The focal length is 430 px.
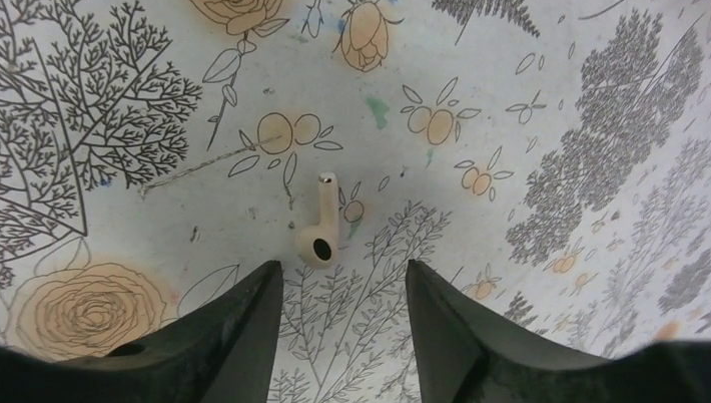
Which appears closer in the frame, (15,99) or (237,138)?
(15,99)

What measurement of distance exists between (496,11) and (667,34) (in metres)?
0.101

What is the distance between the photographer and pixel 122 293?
12.8 centimetres

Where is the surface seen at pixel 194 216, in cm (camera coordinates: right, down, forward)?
(-4.8, 0.4, 12.8)

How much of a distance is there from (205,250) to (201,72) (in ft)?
0.177

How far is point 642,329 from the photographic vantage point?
12.97 inches

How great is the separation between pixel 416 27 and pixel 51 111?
10.3cm

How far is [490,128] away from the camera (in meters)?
0.169

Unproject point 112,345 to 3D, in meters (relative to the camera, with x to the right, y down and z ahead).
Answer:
(-0.077, 0.046, 0.133)

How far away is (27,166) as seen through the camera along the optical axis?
0.339ft

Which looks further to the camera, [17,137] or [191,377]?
[17,137]

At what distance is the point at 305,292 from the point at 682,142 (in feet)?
0.725

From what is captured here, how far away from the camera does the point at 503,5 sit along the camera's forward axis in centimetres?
14.8

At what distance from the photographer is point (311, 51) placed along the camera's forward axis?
12.4cm

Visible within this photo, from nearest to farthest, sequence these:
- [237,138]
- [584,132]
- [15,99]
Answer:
[15,99] < [237,138] < [584,132]

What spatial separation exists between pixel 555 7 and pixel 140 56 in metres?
0.139

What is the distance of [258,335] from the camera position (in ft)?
0.349

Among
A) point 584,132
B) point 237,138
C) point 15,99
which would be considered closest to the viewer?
point 15,99

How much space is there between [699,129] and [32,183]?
0.994 feet

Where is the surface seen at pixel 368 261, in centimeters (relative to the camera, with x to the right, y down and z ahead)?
(0.5, 2.3, 16.8)

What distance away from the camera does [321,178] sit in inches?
5.62

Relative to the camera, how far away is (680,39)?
20.0 cm

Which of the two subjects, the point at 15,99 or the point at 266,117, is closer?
the point at 15,99
